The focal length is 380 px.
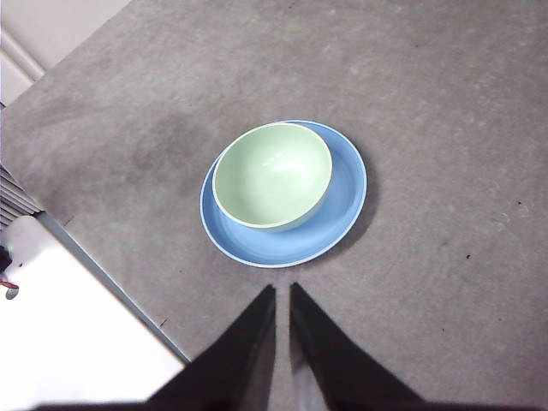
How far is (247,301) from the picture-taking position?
42.1 centimetres

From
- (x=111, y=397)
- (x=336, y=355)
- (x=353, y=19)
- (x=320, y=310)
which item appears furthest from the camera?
(x=353, y=19)

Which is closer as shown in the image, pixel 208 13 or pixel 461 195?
pixel 461 195

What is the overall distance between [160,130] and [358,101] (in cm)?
29.4

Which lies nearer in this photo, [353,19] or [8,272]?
[8,272]

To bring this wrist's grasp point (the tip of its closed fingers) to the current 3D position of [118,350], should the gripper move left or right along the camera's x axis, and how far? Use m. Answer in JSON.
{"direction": "left", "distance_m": 0.180}

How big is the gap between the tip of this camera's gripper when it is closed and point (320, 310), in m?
0.02

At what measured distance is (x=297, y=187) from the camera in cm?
46.5

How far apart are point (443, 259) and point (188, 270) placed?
0.28m

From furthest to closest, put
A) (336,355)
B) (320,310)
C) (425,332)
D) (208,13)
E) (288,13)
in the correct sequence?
(208,13)
(288,13)
(425,332)
(320,310)
(336,355)

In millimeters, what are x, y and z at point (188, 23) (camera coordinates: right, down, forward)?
(-166, -327, 700)

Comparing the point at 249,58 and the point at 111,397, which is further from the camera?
the point at 249,58

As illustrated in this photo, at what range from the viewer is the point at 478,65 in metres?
0.50

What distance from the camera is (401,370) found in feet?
1.16

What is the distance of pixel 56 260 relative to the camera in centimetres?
50.9

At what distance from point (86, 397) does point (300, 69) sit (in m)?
0.50

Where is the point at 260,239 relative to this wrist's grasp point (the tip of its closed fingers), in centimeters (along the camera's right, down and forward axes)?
(-2.4, 1.1, 32.7)

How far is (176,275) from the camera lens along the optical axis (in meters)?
0.46

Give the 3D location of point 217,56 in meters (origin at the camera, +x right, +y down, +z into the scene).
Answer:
(-0.105, -0.244, 0.638)

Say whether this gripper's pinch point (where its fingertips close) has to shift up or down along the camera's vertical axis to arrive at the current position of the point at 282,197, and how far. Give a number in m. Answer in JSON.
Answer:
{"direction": "up", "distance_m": 0.038}

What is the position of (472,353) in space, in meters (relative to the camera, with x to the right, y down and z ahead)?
(0.171, 0.133, 0.347)

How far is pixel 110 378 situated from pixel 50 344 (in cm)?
9.7

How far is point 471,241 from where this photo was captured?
1.293 ft

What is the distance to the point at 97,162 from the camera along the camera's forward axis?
0.58 metres

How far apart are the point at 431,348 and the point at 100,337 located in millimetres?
353

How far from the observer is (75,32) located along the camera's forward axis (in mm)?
1337

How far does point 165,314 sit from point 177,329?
0.02 meters
